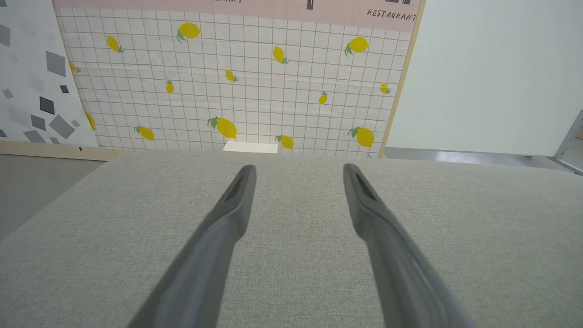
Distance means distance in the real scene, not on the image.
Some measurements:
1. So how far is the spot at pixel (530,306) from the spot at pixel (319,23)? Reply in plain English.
That's roughly 85.0 cm.
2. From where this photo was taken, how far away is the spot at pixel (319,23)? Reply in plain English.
Close to 77.7 cm.
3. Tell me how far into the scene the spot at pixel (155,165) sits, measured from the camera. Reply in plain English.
It's about 39.5 cm away.
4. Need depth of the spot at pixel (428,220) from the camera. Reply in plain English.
The depth is 29.6 cm.
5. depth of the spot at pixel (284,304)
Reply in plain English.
Around 19.1 cm.
